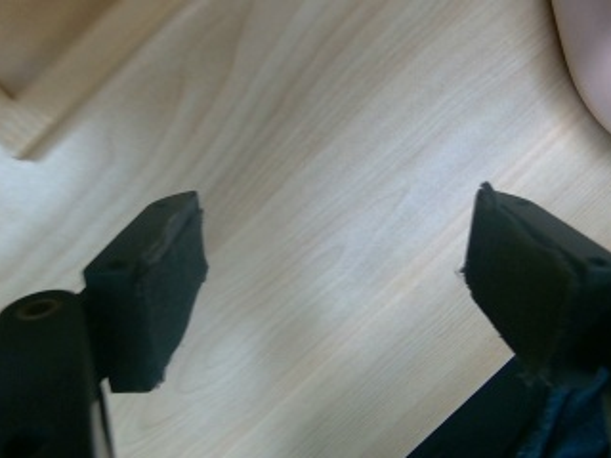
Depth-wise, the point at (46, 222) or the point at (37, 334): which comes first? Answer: point at (37, 334)
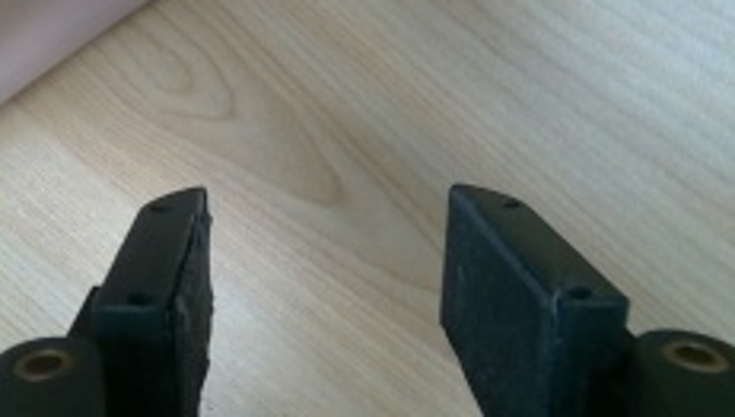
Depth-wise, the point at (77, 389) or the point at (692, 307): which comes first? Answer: point at (77, 389)
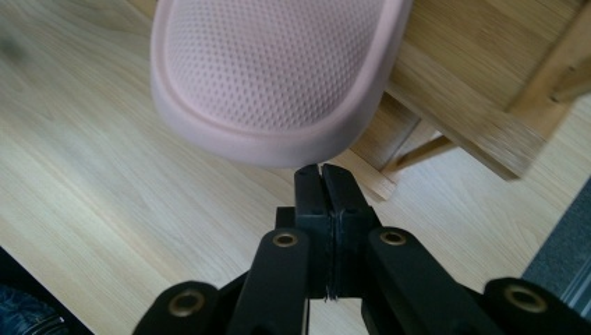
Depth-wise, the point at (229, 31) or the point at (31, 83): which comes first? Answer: point at (229, 31)
